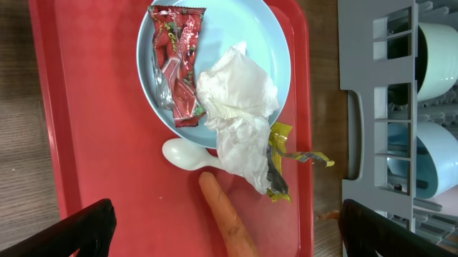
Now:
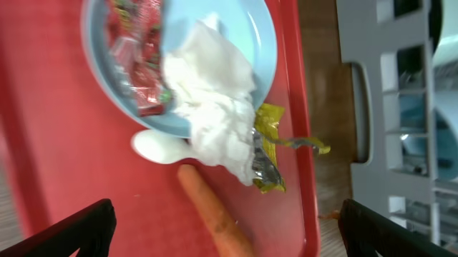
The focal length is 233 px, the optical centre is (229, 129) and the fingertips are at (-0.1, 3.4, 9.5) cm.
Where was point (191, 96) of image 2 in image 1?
[220, 111]
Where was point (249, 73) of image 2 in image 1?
[275, 94]
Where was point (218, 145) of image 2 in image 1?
[242, 157]
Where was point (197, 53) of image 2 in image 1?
[229, 74]
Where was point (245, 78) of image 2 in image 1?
[272, 98]
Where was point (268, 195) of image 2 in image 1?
[272, 204]
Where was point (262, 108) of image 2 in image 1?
[274, 125]
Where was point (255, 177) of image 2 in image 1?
[268, 186]
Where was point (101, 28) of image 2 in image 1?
[148, 46]
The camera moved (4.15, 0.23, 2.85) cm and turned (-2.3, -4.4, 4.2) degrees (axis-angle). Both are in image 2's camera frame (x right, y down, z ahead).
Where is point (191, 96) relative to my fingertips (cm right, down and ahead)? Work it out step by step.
Same point in image 1: (220, 111)
Lens distortion: small
Without the rotation = (220, 111) rotated by (2.3, 4.4, -4.2) degrees = (236, 102)
Parallax in x = 236 - 191 = 45 px
Pixels from centre = 236 - 229 = 7 px
Depth = (focal length * move right - pixels from centre * move ahead) / parallax = (233 * 4.15 - 7 * 2.85) / 45 = (966.95 - 19.95) / 45 = 947 / 45 = 21.0 cm
Right of the camera = (x - centre x) * depth / focal length = (191 - 229) * 21.0 / 233 = -3.4 cm
Down from the camera = (y - centre y) * depth / focal length = (96 - 129) * 21.0 / 233 = -3.0 cm
From the fingertips = (right, down, depth) - fingertips = (-3.4, -3.0, 21.0) - (-0.1, 3.4, 9.5) = (-3.3, -6.4, 11.5) cm
Would closing now pinch that exact spot? no
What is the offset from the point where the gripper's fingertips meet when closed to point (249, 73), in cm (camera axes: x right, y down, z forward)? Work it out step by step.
Same point in image 1: (275, 94)
Lens distortion: small
Without the rotation = (275, 94) rotated by (2.3, 4.4, -4.2) degrees = (291, 80)
Parallax in x = 291 - 249 = 42 px
Pixels from centre = 291 - 229 = 62 px
Depth = (focal length * move right - pixels from centre * move ahead) / parallax = (233 * 4.15 - 62 * 2.85) / 42 = (966.95 - 176.7) / 42 = 790.25 / 42 = 18.8 cm
Right of the camera = (x - centre x) * depth / focal length = (249 - 229) * 18.8 / 233 = 1.6 cm
Down from the camera = (y - centre y) * depth / focal length = (73 - 129) * 18.8 / 233 = -4.5 cm
From the fingertips = (right, down, depth) - fingertips = (1.6, -4.5, 18.8) - (-0.1, 3.4, 9.5) = (1.7, -7.9, 9.3) cm
Would closing now pinch that exact spot? no
